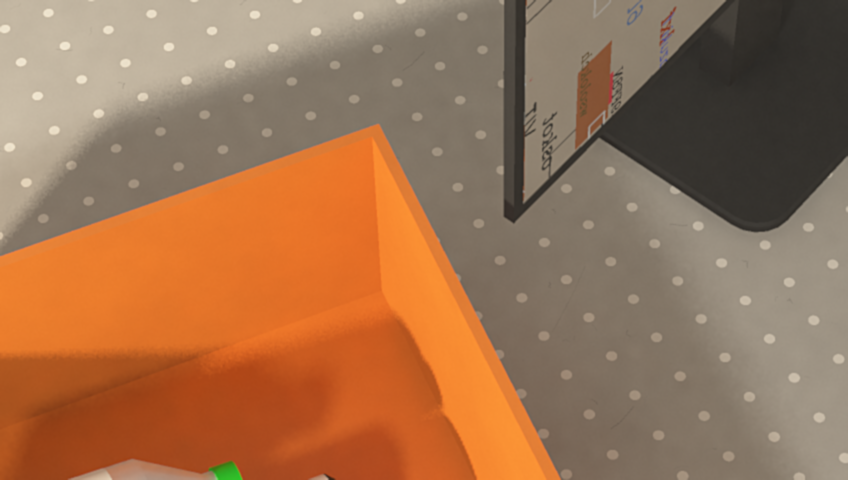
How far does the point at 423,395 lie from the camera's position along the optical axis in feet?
5.740

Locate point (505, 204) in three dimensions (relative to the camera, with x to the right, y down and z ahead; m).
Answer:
(0.048, -0.021, 1.659)

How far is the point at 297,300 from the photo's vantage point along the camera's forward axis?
1.763m

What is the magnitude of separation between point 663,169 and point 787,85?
0.355ft

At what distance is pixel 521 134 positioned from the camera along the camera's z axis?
1602mm

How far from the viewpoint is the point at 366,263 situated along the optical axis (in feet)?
5.777

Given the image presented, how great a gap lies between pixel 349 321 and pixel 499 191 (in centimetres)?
13.9

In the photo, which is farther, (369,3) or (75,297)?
(369,3)

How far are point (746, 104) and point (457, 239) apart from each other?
0.215 m

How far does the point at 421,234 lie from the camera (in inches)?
63.63

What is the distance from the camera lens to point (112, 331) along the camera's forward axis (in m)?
1.707

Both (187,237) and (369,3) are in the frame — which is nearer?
(187,237)

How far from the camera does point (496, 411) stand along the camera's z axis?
5.207 feet

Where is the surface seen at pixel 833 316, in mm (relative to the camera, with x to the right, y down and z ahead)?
(259, 48, 1779)

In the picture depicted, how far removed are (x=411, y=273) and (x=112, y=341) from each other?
190 millimetres

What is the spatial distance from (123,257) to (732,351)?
1.285 ft

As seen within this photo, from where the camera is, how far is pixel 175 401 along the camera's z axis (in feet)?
5.745

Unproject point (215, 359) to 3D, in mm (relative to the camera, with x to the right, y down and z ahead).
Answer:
(-131, 75, 1767)

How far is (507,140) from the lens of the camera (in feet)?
5.264

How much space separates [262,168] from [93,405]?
211mm
